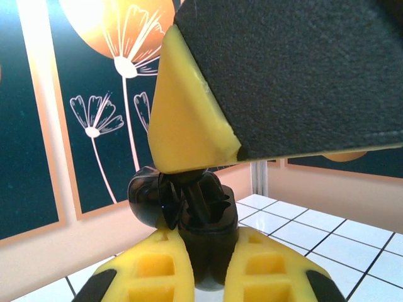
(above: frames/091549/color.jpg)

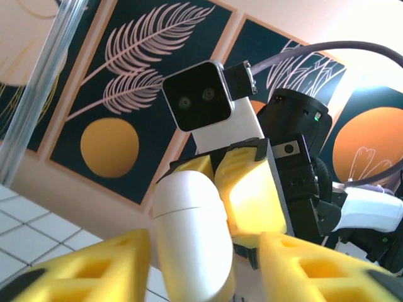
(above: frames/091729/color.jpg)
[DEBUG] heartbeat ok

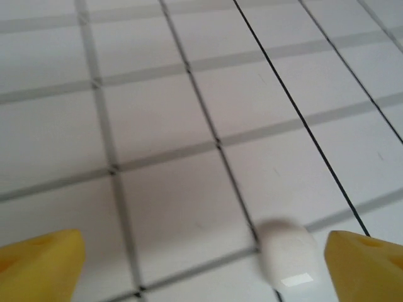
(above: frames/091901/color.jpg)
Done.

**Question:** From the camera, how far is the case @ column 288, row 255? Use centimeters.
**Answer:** It's about 20.6 centimeters away.

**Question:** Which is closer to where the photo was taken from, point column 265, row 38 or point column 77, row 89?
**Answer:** That would be point column 77, row 89.

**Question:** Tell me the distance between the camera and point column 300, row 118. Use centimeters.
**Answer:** The depth is 26.8 centimeters.

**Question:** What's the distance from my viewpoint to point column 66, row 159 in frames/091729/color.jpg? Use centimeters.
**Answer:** Point column 66, row 159 in frames/091729/color.jpg sits about 74.0 centimeters away.

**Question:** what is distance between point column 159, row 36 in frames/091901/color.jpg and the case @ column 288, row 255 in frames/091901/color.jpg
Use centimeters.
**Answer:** They're about 27.0 centimeters apart.

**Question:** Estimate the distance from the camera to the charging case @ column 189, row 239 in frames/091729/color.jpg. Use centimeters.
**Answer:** About 7.7 centimeters.

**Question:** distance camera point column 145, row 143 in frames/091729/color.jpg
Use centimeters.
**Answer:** 72.5 centimeters, roughly.

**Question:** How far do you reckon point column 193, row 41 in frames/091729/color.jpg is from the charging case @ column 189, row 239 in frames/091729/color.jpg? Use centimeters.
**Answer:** They're about 70.7 centimeters apart.

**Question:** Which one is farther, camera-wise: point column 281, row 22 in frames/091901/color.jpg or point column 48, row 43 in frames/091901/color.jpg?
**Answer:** Point column 281, row 22 in frames/091901/color.jpg lies farther out.

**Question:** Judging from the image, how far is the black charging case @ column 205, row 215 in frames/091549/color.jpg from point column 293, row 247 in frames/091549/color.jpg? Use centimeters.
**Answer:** My estimate is 51.7 centimeters.

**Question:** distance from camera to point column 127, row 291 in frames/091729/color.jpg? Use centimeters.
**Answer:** 6.6 centimeters or so.

